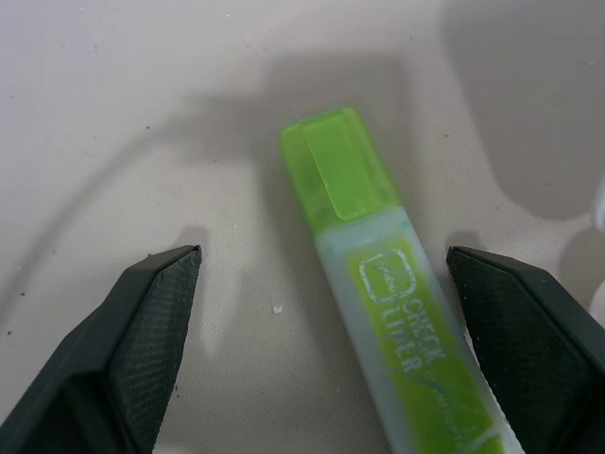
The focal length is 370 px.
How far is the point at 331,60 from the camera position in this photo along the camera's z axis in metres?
0.13

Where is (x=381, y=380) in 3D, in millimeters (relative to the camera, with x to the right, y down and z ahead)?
(17, 33, 79)

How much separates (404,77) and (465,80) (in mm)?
20

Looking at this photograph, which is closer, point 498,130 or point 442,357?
point 442,357

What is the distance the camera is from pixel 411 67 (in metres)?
0.12

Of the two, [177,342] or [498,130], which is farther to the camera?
[498,130]

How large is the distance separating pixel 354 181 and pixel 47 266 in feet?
0.30

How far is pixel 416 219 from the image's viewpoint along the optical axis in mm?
107

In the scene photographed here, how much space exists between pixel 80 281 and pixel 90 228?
0.02 meters

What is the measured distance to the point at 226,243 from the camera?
0.350ft

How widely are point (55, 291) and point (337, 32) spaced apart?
0.12m

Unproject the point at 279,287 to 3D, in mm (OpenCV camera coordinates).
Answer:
(-6, 16, 101)

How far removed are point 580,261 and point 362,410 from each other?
2.84 inches

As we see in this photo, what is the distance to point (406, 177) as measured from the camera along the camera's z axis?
112 mm

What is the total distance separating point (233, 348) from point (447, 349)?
52mm

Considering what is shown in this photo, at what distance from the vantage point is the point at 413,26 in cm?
12.9

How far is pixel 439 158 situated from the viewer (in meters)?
0.11

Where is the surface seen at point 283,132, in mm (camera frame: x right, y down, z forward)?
(-5, -26, 102)

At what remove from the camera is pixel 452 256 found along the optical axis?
95mm

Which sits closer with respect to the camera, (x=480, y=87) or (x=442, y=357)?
(x=442, y=357)

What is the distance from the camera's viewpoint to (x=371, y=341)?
80 millimetres
